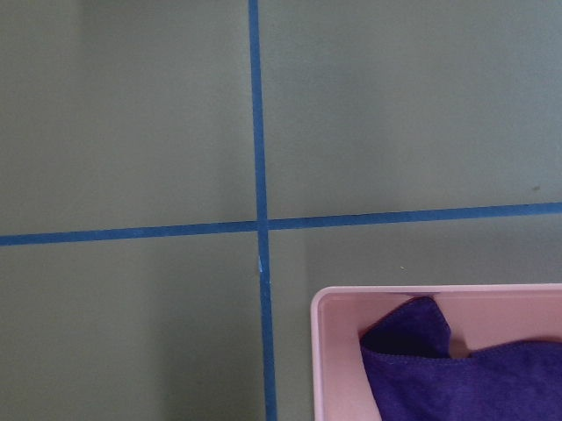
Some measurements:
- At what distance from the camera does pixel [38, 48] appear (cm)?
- 43.0cm, roughly.
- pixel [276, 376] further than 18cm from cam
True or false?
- true
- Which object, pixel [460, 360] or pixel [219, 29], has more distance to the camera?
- Pixel [219, 29] is deeper.
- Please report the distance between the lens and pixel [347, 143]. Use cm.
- I'd say 39.6cm.
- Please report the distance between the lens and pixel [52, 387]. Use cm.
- Looks like 37.0cm.
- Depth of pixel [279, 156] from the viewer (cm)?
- 39.7cm or so.
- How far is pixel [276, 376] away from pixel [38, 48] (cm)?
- That's roughly 41.5cm.
